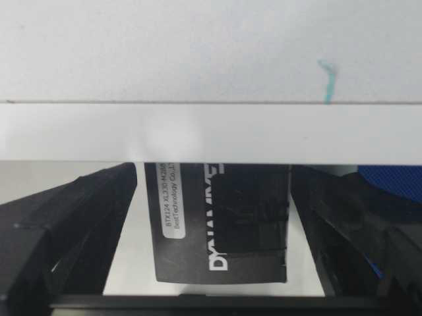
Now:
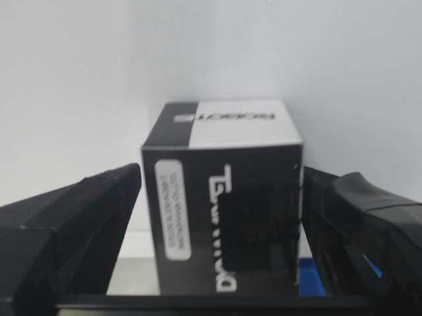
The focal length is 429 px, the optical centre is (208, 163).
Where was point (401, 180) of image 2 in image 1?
out of view
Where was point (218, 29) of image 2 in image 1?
out of view
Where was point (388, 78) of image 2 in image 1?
out of view
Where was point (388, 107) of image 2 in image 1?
out of view
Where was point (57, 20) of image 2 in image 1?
out of view
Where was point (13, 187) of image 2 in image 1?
out of view
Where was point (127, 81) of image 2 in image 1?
out of view
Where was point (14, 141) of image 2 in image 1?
out of view
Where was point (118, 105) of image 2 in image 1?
out of view
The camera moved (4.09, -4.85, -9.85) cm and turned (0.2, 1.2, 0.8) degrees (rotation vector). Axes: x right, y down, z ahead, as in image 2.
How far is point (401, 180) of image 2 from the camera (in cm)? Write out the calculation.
Match in image 1: out of view, so can't triangulate
Estimated depth: about 18.0 cm
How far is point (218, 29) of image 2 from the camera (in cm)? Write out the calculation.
Match in image 1: out of view, so can't triangulate
Estimated depth: about 15.9 cm
